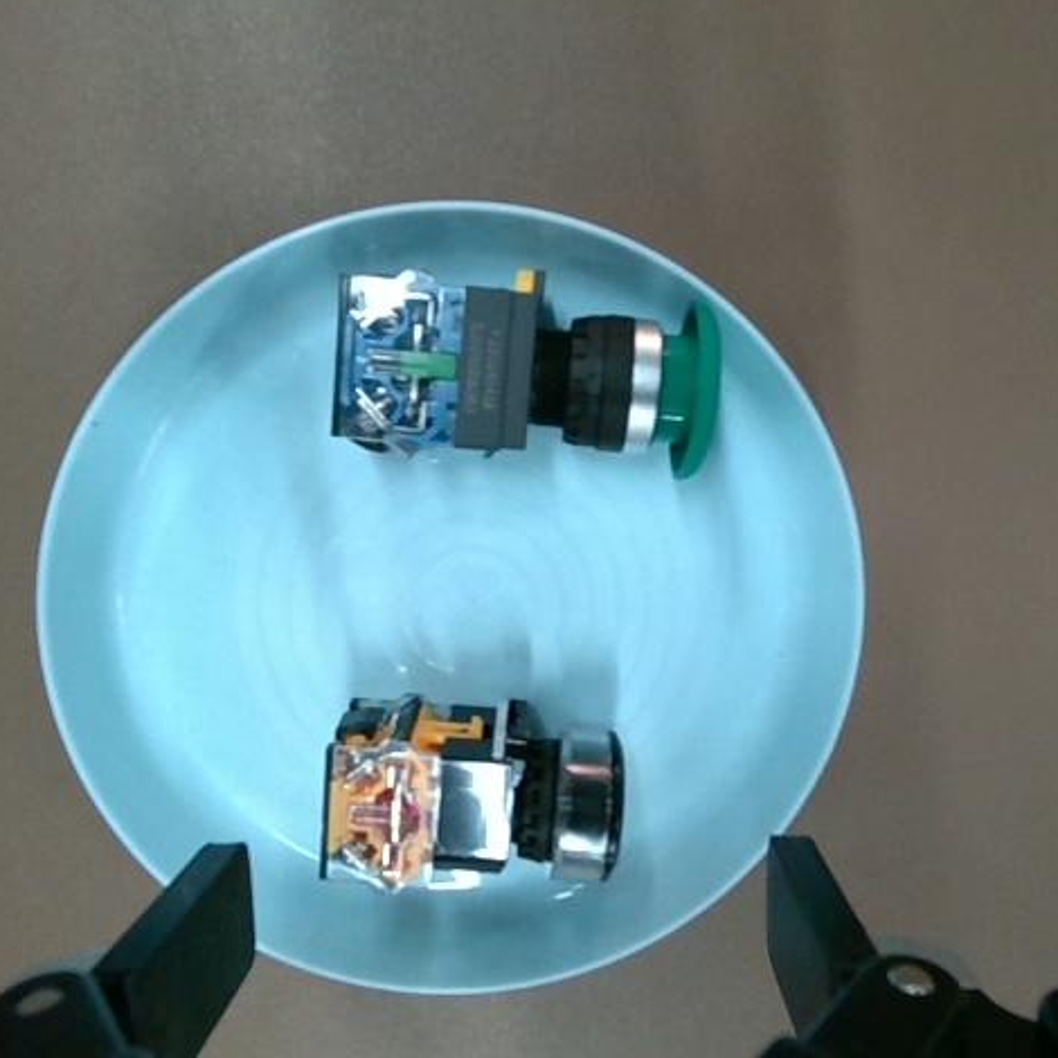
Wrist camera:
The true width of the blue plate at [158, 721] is 7.2 in.
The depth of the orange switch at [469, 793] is 7.6 in.
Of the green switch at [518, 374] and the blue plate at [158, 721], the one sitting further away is the blue plate.
